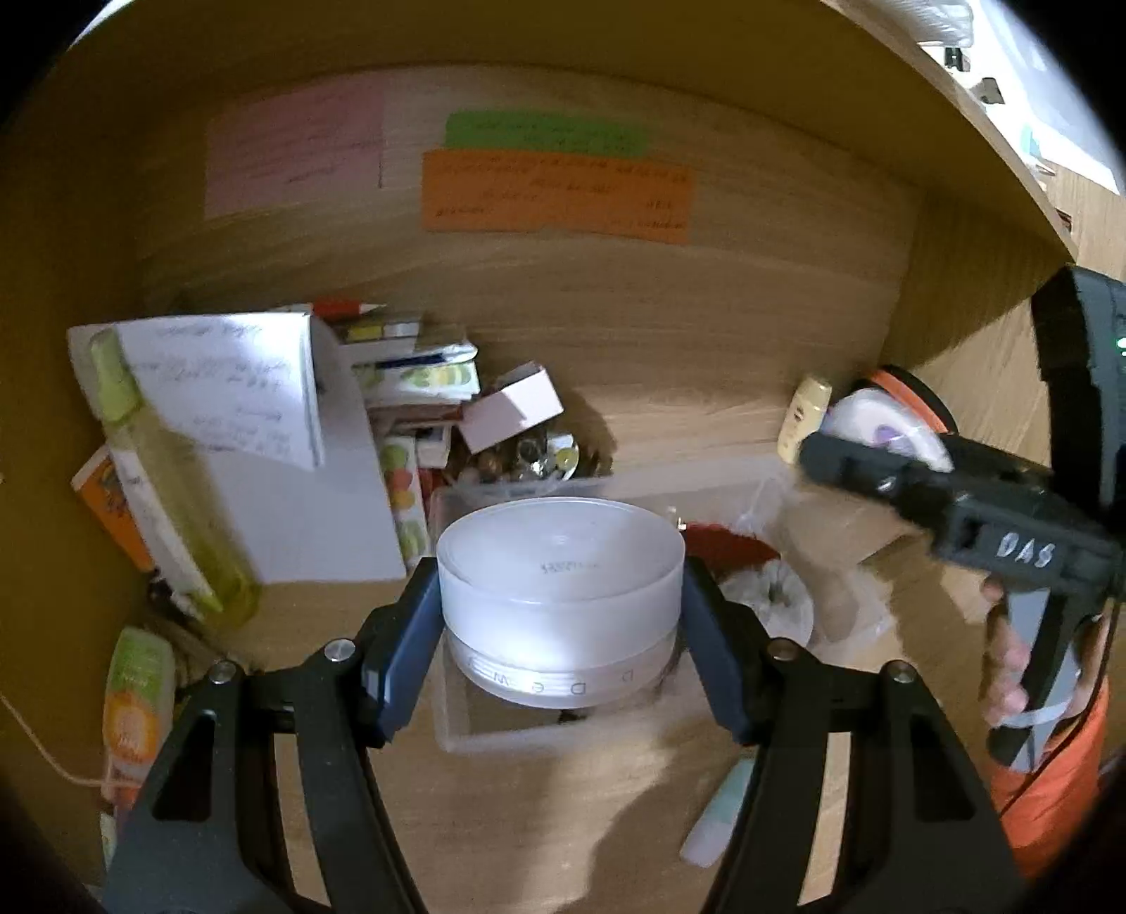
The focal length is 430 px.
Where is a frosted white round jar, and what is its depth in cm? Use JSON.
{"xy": [561, 583], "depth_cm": 9.2}
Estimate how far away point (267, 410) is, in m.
0.148
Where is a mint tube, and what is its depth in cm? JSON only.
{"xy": [717, 808], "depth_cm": 16.4}
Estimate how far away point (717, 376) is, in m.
0.406
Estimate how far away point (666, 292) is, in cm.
34.1
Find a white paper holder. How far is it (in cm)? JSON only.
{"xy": [309, 492], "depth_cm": 23.0}
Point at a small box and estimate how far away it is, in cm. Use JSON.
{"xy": [513, 408], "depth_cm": 29.3}
